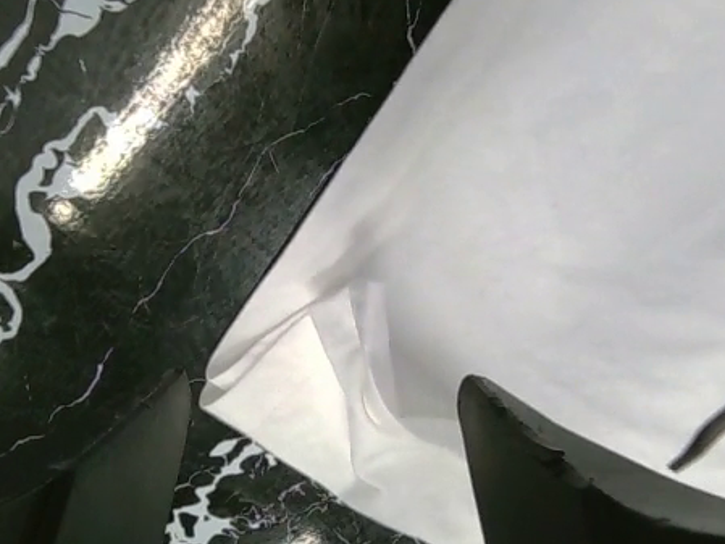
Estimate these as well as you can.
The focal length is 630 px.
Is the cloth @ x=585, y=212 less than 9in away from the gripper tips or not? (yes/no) Yes.
